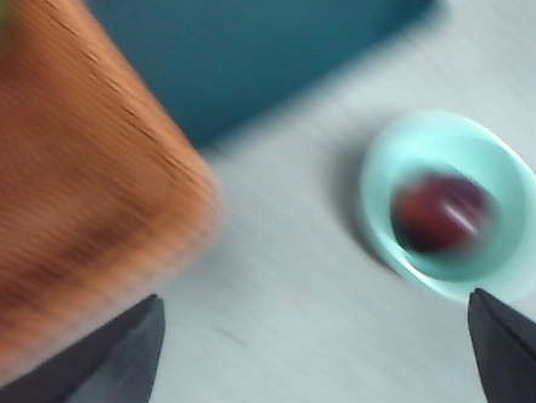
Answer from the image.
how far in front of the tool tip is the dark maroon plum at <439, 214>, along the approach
21.3 cm
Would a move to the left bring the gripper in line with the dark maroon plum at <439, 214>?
no
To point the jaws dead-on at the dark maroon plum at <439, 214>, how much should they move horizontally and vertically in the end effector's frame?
right by 7.6 cm, down by 7.4 cm
